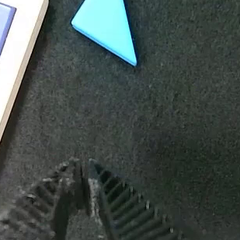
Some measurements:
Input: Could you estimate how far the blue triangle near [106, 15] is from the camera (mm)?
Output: 155 millimeters
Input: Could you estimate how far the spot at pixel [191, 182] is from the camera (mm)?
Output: 163 millimeters
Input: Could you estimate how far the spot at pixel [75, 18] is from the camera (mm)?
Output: 155 millimeters
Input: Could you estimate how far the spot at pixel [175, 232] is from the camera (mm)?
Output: 96 millimeters
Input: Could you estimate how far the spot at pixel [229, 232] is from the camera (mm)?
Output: 163 millimeters
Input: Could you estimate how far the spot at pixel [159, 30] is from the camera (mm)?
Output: 163 millimeters
